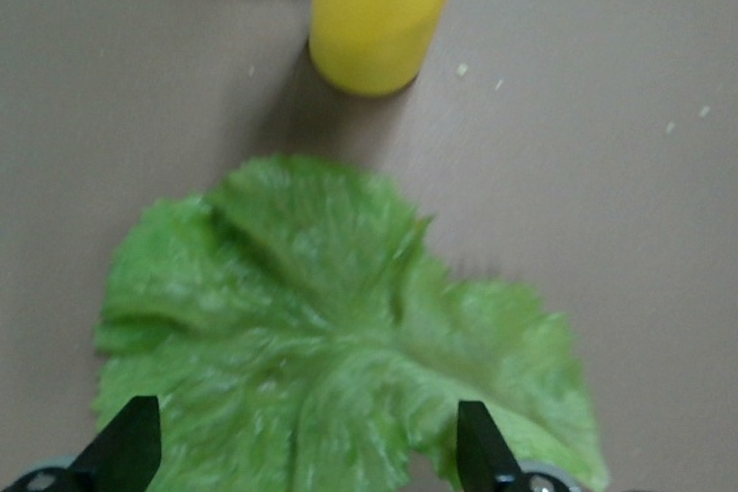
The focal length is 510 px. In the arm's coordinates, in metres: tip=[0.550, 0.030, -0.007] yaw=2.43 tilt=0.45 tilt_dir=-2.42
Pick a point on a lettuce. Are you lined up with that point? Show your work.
Lettuce: at (310, 349)
Spot straight below the gripper: (313, 411)
Error right in the image ~ -0.001 m
Error up in the image ~ 0.019 m
Image right, in the arm's axes = (cos(yaw), sin(yaw)) = (cos(2.43), sin(2.43)) = (-0.757, 0.653)
Image up, in the arm's axes = (-sin(yaw), cos(yaw)) = (-0.653, -0.757)
Move = error right * image right + error up * image up = -0.001 * (-0.757, 0.653) + 0.019 * (-0.653, -0.757) = (-0.012, -0.015) m
Target = tip + move = (0.550, 0.030) + (-0.012, -0.015) = (0.538, 0.015) m
Distance to move = sqrt((-0.012)**2 + (-0.015)**2) = 0.019 m
Lined up (within 0.02 m)? 0.019 < 0.02, so yes
